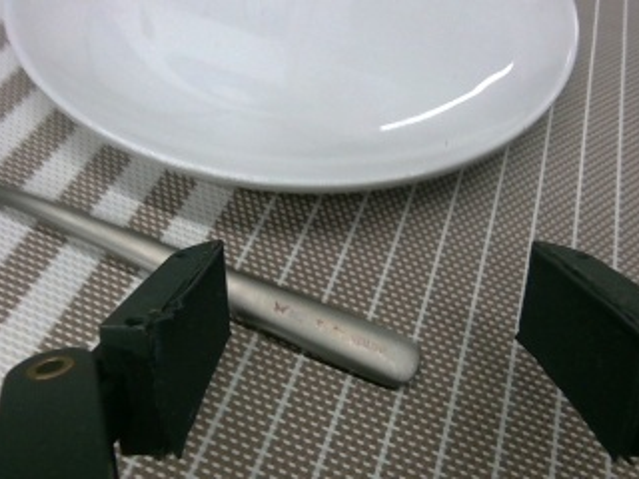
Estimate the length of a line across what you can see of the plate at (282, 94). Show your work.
Physical size ≈ 14.6 cm
Edges: (50, 95), (556, 95)
Size in pixels = 556 − 50 = 506 px
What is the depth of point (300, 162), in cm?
12.0
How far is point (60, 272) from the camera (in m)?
0.11
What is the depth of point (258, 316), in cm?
10.9
